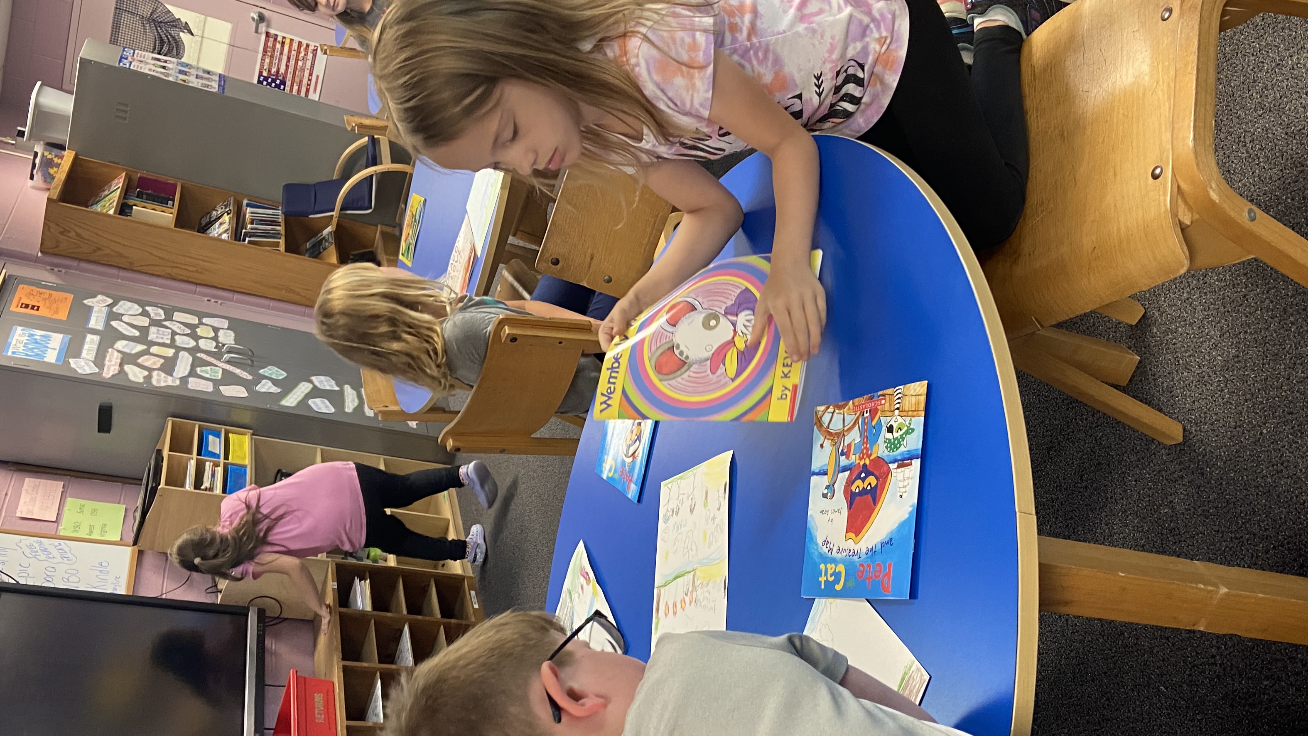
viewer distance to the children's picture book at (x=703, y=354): 155 cm.
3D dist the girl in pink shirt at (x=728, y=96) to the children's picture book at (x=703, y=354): 29 cm.
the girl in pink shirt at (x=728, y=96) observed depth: 148 cm.
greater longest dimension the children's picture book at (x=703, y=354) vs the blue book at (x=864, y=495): The children's picture book.
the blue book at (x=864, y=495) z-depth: 128 cm.
